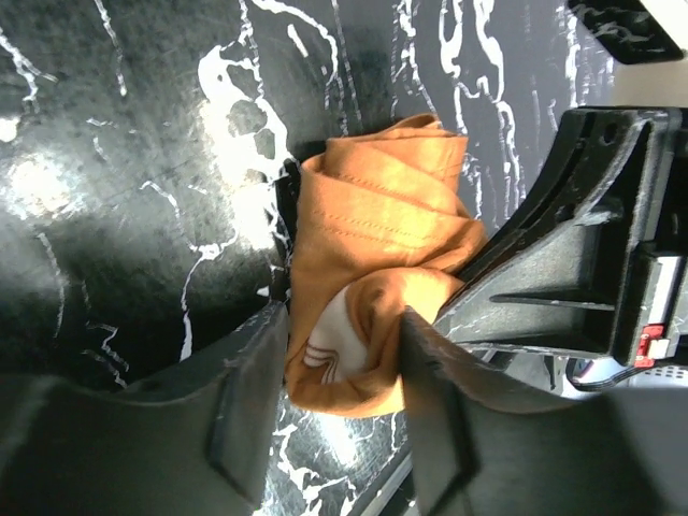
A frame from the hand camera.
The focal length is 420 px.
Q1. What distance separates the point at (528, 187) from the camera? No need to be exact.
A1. 298 millimetres

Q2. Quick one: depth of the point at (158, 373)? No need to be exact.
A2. 85 millimetres

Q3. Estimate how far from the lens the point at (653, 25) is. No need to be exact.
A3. 154 millimetres

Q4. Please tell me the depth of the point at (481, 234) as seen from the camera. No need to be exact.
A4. 174 millimetres

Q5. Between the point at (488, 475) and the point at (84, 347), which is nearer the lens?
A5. The point at (488, 475)

